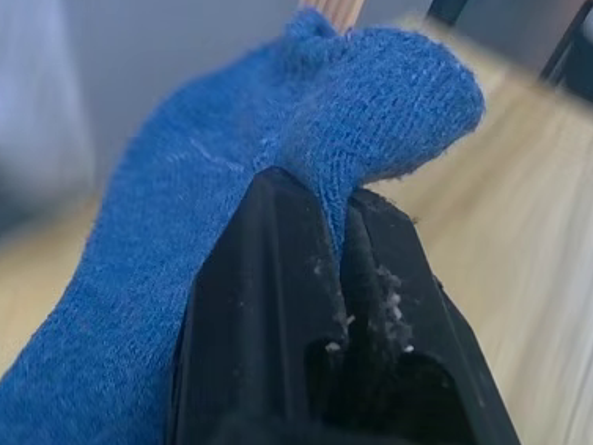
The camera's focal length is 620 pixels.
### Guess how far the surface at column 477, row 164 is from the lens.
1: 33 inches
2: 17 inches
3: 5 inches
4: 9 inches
2

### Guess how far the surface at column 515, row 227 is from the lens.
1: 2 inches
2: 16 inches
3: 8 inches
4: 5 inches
2

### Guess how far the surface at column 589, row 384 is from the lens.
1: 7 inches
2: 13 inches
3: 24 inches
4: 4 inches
2

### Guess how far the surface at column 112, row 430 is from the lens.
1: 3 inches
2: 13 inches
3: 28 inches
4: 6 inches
1

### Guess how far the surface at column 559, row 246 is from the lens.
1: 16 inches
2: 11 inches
1

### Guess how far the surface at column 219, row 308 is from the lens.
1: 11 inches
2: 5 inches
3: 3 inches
3

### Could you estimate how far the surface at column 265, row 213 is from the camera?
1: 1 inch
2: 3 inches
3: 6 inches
2

